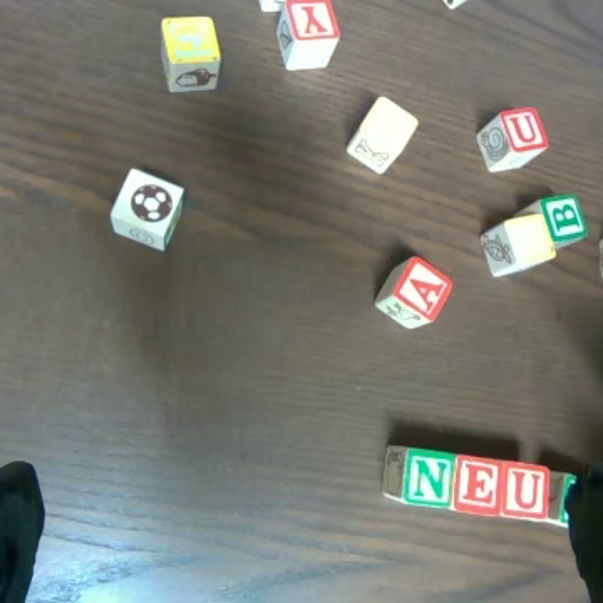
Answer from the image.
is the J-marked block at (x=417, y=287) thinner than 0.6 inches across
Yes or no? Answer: no
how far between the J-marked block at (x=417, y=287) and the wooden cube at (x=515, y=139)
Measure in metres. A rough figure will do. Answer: It's about 0.13 metres.
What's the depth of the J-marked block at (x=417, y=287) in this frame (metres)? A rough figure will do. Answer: It's roughly 0.32 metres from the lens.
